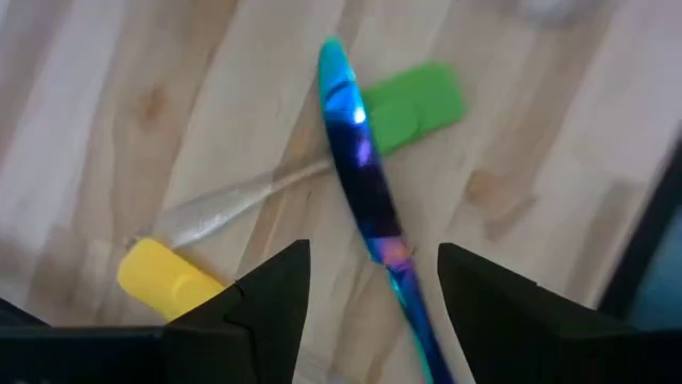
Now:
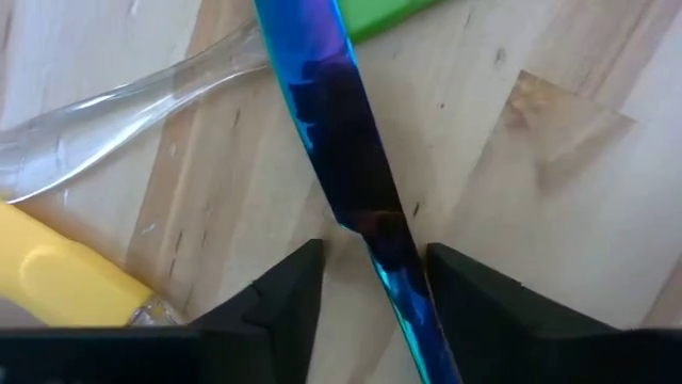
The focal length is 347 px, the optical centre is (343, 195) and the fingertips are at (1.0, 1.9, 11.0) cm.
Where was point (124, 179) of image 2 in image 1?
[237, 233]
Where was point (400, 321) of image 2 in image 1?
[407, 322]
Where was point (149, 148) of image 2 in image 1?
[254, 214]
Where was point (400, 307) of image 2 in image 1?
[406, 310]
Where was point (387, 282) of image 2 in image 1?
[399, 294]
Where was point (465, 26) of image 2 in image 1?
[441, 145]
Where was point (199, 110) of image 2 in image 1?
[285, 193]
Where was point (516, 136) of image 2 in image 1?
[471, 207]
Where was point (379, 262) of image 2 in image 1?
[394, 279]
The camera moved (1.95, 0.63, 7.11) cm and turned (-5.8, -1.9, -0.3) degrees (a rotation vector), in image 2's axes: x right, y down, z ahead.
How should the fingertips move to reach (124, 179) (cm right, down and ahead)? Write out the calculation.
Same point in image 1: (237, 233)
Lens distortion: small
With the camera's turn undone = (237, 233) rotated by (5.8, 1.9, 0.3) degrees = (250, 197)
Shift in x = 250 - 124 = 126 px
Pixels from centre = 250 - 343 = -93 px
Depth = (focal length × move right - pixels from centre × move ahead) / shift = (347 × 1.95 - (-93) × 7.11) / 126 = (676.65 - (-661.23)) / 126 = 1337.88 / 126 = 10.6 cm
Right of the camera = (x - centre x) × depth / focal length = (124 - 343) × 10.6 / 347 = -6.7 cm
Down from the camera = (y - centre y) × depth / focal length = (179 - 195) × 10.6 / 347 = -0.5 cm
From the fingertips = (right, down, depth) - fingertips = (-6.7, -0.5, 10.6) - (1.0, 1.9, 11.0) = (-7.7, -2.4, -0.4) cm
Between the fingers? no
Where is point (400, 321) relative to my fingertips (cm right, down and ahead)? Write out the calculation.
Same point in image 1: (407, 322)
Lens distortion: small
With the camera's turn undone = (407, 322) rotated by (5.8, 1.9, 0.3) degrees = (416, 284)
Shift in y = 284 - 321 = -37 px
Pixels from centre = 284 - 195 = 89 px
Depth = (focal length × move down - pixels from centre × move ahead) / shift = (347 × 0.63 - 89 × 7.11) / (-37) = (218.61 - 632.79) / (-37) = -414.18 / (-37) = 11.2 cm
Right of the camera = (x - centre x) × depth / focal length = (400 - 343) × 11.2 / 347 = 1.8 cm
Down from the camera = (y - centre y) × depth / focal length = (321 - 195) × 11.2 / 347 = 4.1 cm
From the fingertips = (right, down, depth) - fingertips = (1.8, 4.1, 11.2) - (1.0, 1.9, 11.0) = (0.8, 2.2, 0.2) cm
Between the fingers? no
